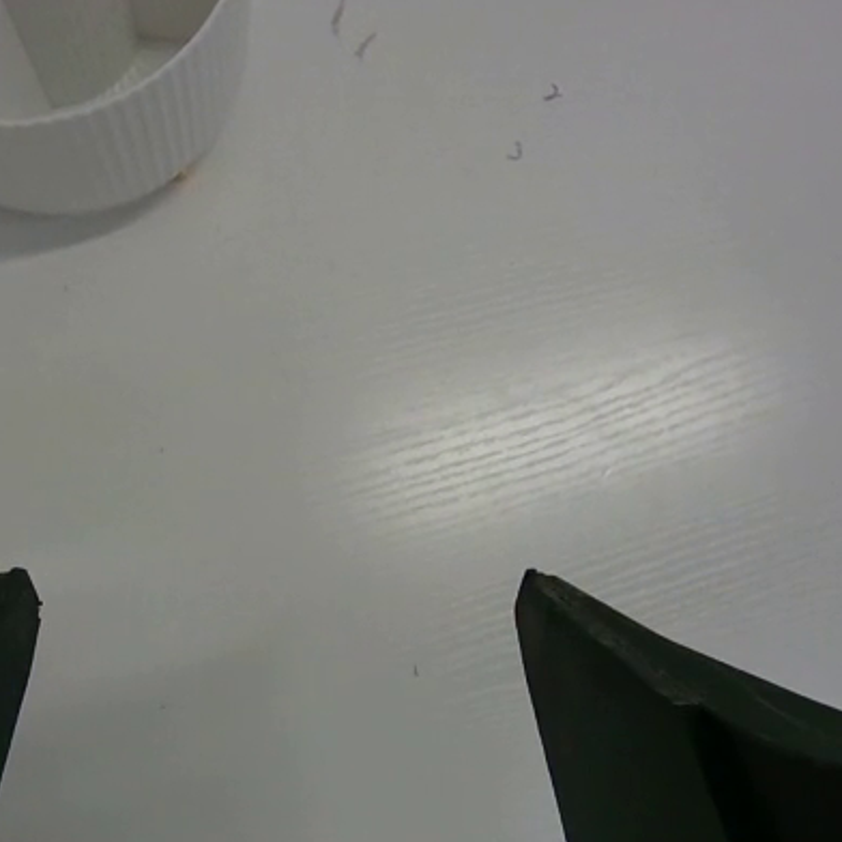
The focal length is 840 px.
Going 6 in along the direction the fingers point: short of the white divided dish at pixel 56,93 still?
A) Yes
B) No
A
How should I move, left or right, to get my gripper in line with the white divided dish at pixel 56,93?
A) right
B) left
B
